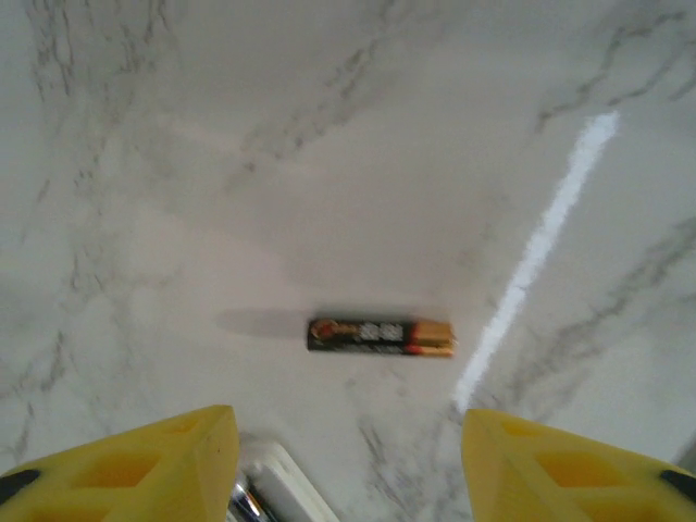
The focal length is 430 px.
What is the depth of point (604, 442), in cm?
13.6
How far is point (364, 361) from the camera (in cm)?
13.7
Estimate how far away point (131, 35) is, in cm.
11.1
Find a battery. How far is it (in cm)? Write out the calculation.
Location: (330, 334)
Opposite edges: (307, 333), (453, 339)
Apparent span = √((453 − 307)² + (339 − 333)²) = 146 px
True span ≈ 4.2 cm
Depth = focal length × true span ÷ apparent span = 430 × 4.2 ÷ 146 = 12.4 cm
